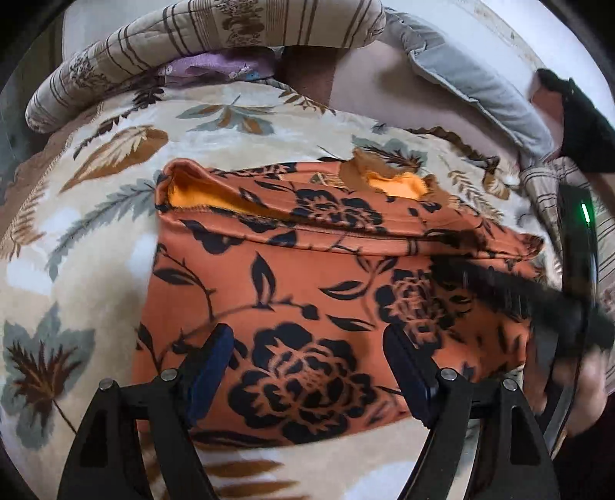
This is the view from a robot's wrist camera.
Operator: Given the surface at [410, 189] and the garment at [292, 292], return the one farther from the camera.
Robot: the surface at [410, 189]
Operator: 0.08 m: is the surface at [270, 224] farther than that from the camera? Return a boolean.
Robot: true
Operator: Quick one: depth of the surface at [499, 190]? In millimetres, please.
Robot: 427 mm
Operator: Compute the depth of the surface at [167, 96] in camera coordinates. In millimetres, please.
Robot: 286 mm
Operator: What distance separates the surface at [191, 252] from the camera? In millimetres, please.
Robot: 135 mm
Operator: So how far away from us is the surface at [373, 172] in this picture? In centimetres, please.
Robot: 26.2 cm
